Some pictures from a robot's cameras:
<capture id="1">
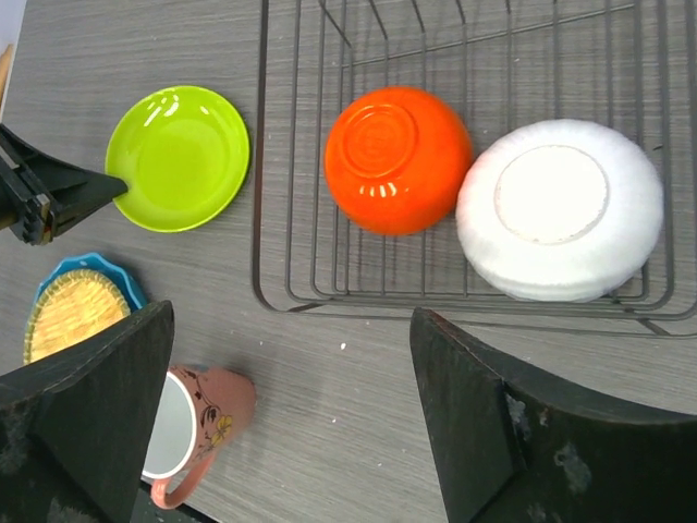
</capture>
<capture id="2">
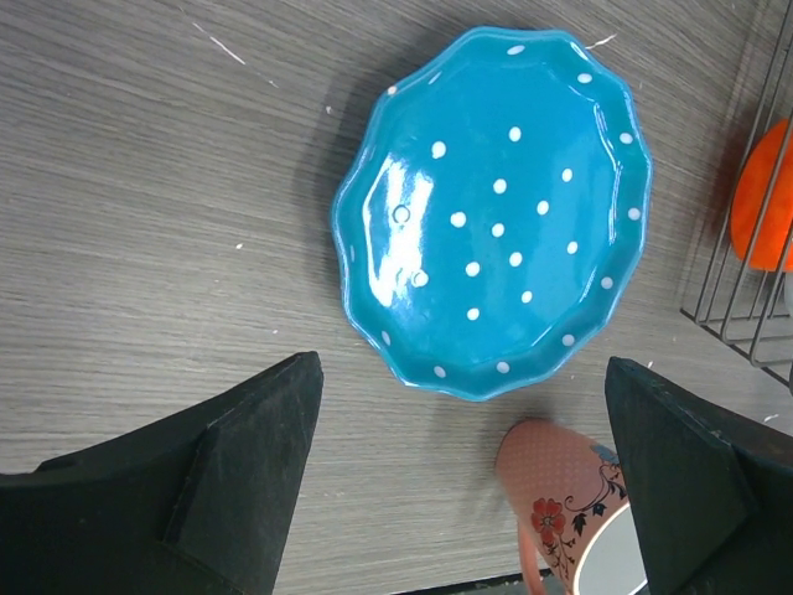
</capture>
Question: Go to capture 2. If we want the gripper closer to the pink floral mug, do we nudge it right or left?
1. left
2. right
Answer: 2

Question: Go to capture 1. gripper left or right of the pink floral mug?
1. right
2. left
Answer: 1

